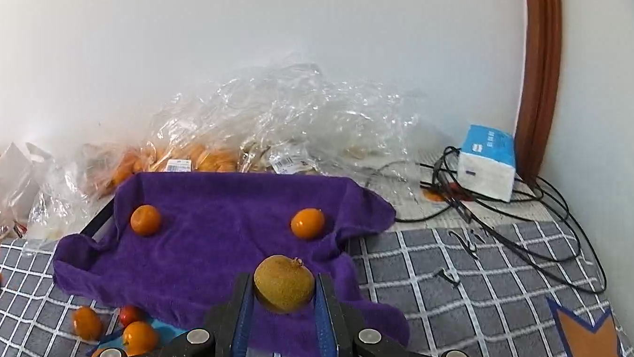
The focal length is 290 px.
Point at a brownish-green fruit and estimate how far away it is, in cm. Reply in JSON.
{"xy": [284, 284], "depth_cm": 10.7}
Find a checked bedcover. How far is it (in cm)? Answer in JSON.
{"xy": [442, 288], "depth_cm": 23.1}
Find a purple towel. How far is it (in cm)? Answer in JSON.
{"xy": [230, 244], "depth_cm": 31.4}
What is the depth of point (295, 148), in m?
0.39
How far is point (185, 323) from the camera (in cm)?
22.6
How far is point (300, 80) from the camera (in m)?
0.42
